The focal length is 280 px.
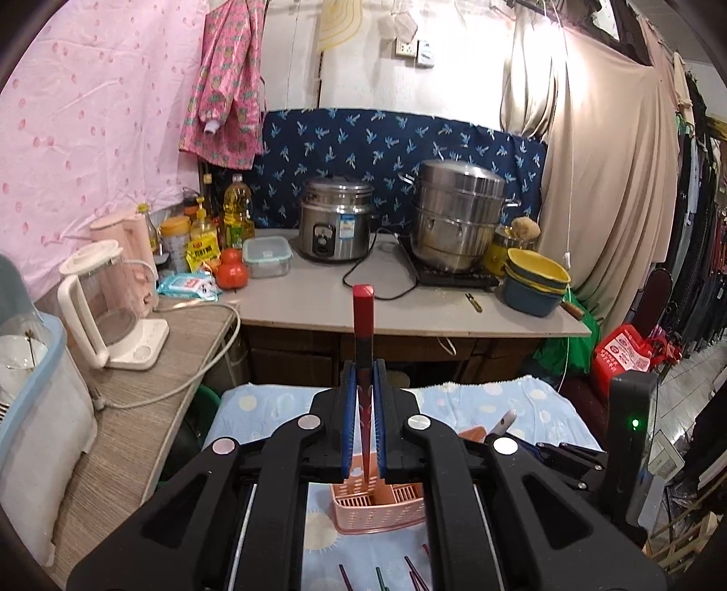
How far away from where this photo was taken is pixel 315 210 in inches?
32.08

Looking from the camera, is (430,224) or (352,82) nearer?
(430,224)

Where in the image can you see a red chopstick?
(362,318)

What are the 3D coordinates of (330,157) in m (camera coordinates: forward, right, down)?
(0.978, -0.131, -0.526)

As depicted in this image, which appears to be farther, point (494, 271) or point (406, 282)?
point (494, 271)

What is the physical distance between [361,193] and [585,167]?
0.94 metres

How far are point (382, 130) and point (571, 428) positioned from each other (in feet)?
3.56

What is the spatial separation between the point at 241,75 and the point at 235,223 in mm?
551

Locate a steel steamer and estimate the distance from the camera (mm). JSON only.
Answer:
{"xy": [459, 214], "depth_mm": 731}

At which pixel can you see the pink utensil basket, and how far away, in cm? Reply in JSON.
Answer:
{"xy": [377, 509], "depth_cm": 21.5}

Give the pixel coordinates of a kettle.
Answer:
[109, 309]

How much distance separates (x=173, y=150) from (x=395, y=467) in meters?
1.07

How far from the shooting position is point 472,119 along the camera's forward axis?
39.07 inches

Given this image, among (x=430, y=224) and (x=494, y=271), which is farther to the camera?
(x=494, y=271)

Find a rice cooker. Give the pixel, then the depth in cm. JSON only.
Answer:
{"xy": [336, 218], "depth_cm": 81.6}

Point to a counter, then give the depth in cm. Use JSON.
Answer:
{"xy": [409, 314], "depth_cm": 70.2}

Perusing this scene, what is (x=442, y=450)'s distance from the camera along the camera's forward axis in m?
0.06

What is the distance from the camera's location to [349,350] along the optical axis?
786 millimetres

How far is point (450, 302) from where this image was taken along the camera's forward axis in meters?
0.77

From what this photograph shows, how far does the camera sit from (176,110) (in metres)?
0.64

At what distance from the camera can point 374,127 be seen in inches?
36.05

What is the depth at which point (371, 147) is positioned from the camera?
0.96m

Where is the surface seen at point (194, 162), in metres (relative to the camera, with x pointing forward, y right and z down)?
(0.807, -0.626, -0.486)
